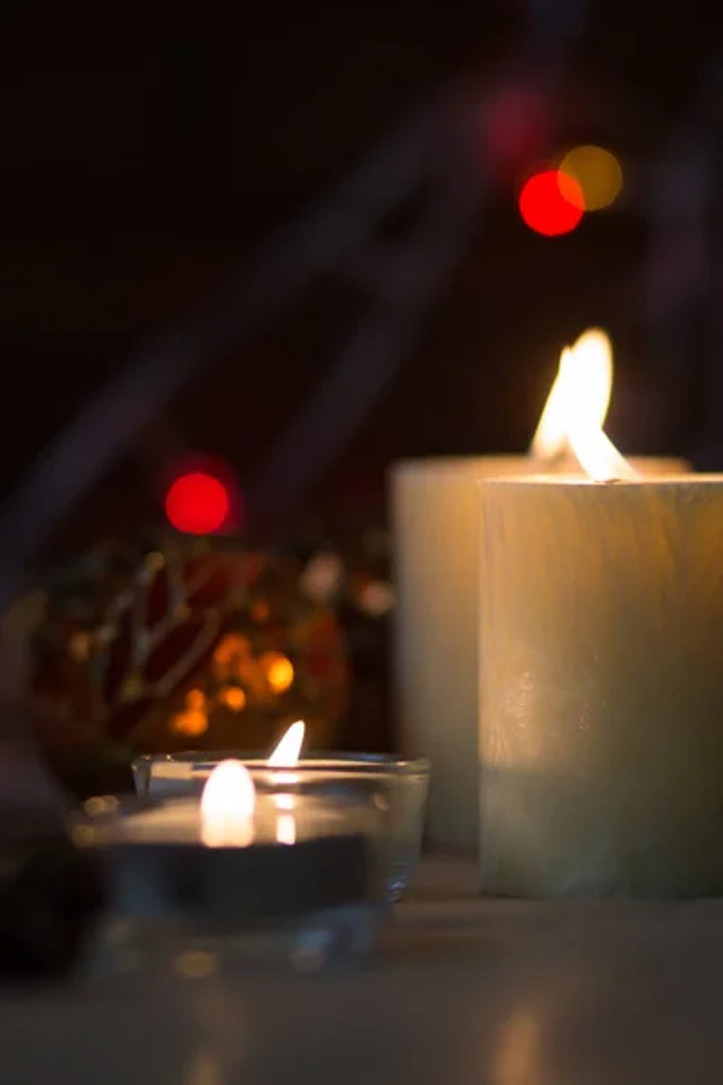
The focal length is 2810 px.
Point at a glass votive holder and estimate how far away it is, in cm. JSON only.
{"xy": [235, 881], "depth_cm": 47.2}
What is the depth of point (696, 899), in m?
0.540
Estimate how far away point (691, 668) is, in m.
0.541
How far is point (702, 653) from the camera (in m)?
0.542
